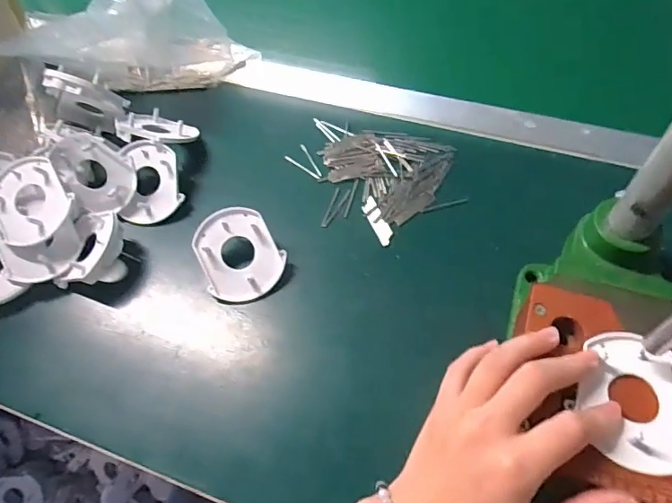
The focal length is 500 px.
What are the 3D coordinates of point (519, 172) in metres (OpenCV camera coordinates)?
(0.158, -0.069, 0.430)

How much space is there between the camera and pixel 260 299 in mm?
384

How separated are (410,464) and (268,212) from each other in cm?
23.3

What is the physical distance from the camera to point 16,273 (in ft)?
1.271

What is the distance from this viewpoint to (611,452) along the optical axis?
0.832ft

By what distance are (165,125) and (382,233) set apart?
23.6 cm

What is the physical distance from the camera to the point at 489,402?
0.834 feet

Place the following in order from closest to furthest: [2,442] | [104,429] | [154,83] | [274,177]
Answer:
[104,429]
[274,177]
[154,83]
[2,442]

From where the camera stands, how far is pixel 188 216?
1.403ft

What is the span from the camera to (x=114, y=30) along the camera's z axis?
439 mm

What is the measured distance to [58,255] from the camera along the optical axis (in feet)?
1.293

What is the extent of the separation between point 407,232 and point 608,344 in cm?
16.9

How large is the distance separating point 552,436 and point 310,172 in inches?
11.24

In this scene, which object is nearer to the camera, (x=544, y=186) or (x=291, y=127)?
(x=544, y=186)

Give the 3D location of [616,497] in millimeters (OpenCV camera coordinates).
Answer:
(130, 113, 239)

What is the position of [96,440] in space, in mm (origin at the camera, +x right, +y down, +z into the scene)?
(-155, 122, 329)

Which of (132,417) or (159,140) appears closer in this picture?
(132,417)

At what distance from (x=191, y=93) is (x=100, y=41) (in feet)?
0.338

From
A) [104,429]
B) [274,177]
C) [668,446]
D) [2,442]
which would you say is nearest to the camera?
[668,446]

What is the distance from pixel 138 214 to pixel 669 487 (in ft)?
1.316

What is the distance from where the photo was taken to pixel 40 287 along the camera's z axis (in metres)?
0.392

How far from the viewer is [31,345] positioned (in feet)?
1.199

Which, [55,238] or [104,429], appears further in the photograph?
[55,238]
